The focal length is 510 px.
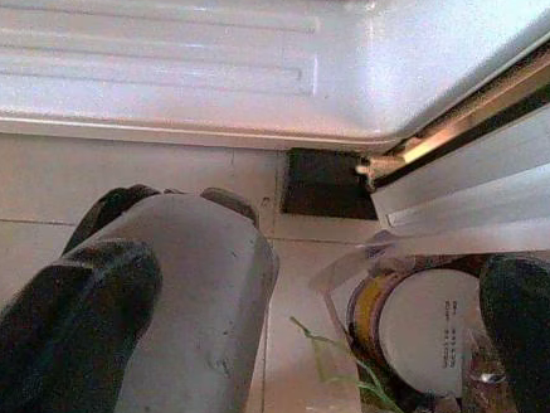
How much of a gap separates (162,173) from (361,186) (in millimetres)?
207

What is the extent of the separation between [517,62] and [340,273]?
1.143ft

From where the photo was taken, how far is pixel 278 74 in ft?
1.508

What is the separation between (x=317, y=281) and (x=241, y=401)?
18.00 inches

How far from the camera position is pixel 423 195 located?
0.383 meters

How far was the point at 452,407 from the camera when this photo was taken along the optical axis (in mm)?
349

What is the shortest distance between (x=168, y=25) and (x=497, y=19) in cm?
27.5

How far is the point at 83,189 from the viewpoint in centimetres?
54.3

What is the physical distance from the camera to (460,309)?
34.2 cm

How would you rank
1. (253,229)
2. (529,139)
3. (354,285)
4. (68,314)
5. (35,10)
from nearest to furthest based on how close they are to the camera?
(68,314) < (253,229) < (529,139) < (35,10) < (354,285)

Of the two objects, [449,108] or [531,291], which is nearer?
[531,291]

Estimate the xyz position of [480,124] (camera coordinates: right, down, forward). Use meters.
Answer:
(0.128, -0.051, 0.320)

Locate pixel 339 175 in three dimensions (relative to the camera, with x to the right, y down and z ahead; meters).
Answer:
(0.065, -0.031, 0.515)

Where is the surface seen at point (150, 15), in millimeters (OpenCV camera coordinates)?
(-105, -160, 433)

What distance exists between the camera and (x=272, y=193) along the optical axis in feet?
1.823

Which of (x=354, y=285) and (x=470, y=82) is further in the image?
(x=354, y=285)

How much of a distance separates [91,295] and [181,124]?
0.403 meters

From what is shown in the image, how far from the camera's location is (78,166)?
21.18 inches

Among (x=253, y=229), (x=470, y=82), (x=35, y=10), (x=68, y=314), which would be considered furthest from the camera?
(x=35, y=10)

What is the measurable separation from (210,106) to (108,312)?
1.295ft

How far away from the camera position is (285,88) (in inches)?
18.12

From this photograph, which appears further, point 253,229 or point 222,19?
point 222,19

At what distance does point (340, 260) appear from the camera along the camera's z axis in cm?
56.6
